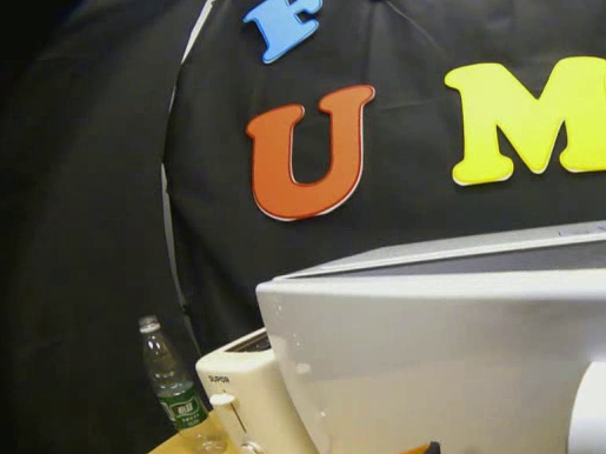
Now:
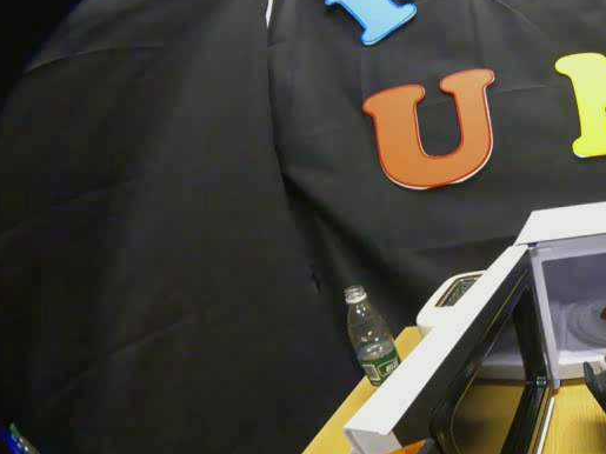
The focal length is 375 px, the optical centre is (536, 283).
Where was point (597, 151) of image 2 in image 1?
[482, 177]
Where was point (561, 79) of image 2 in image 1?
[450, 93]
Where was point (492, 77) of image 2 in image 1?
[372, 93]
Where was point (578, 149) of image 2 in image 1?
[459, 176]
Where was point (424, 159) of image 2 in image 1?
[292, 187]
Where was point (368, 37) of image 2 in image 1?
[268, 55]
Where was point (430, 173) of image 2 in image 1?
[297, 203]
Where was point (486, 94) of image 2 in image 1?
[363, 113]
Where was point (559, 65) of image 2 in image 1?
[449, 78]
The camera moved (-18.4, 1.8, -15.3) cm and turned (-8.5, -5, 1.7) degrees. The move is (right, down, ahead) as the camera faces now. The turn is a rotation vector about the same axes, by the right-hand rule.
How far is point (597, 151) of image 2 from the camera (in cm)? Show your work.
Same point in image 1: (482, 177)
Lens distortion: too large to triangulate
Depth: about 77.6 cm
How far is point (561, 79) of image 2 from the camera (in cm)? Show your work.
Same point in image 1: (450, 93)
Lens distortion: too large to triangulate
Depth: about 72.4 cm
